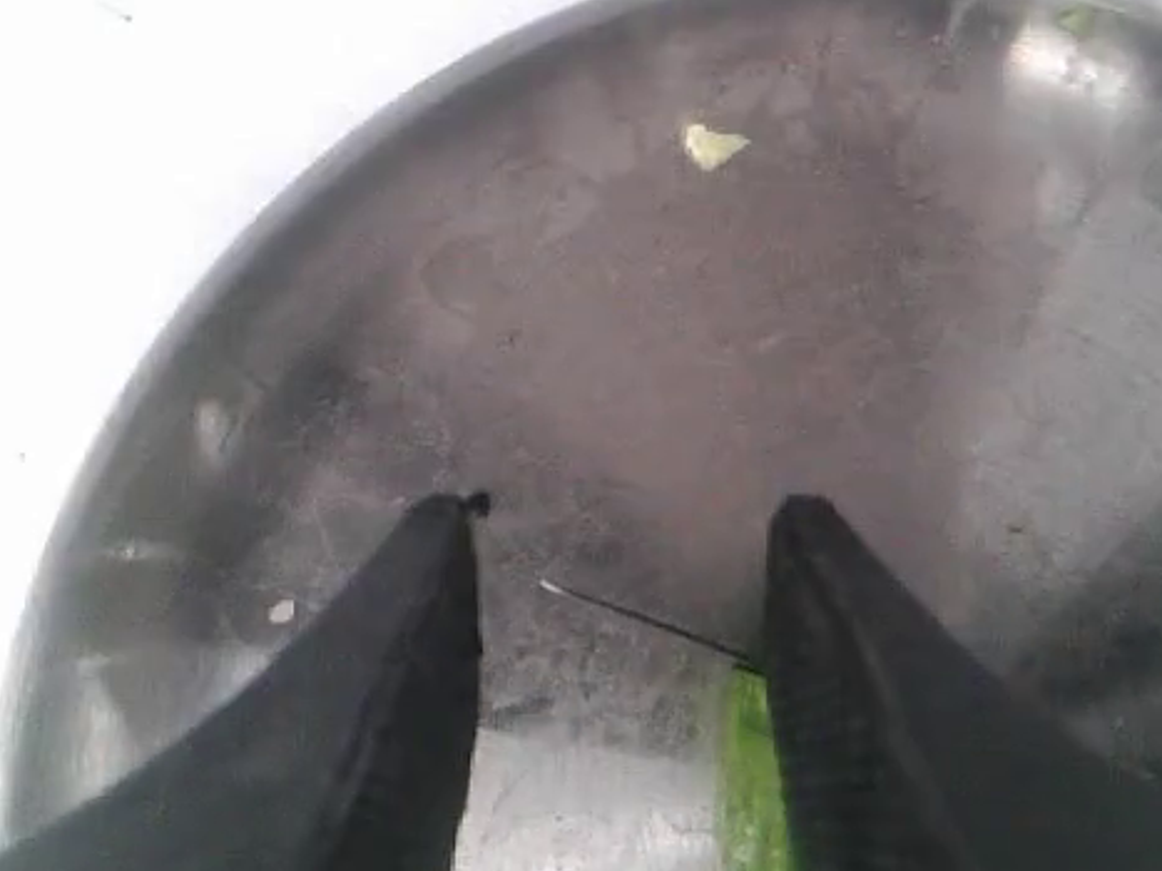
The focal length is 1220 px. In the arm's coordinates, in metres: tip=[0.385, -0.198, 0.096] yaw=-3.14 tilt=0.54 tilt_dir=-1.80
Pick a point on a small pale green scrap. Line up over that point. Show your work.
Small pale green scrap: at (707, 145)
Where the gripper would land: (551, 538)
Gap right in the image ~ 0.026 m
Gap up in the image ~ 0.065 m
Image right, in the arm's axes = (cos(yaw), sin(yaw)) = (cos(-3.14), sin(-3.14)) = (-1.000, -0.002)
Image up, in the arm's axes = (-sin(yaw), cos(yaw)) = (0.002, -1.000)
Move = gap right * image right + gap up * image up = 0.026 * (-1.000, -0.002) + 0.065 * (0.002, -1.000) = (-0.026, -0.065) m
Goal = tip + move = (0.385, -0.198) + (-0.026, -0.065) = (0.359, -0.263) m
Length of the move = sqrt((-0.026)**2 + (-0.065)**2) = 0.070 m
Lined up already (within 0.02 m)? 0.070 >= 0.02, so no
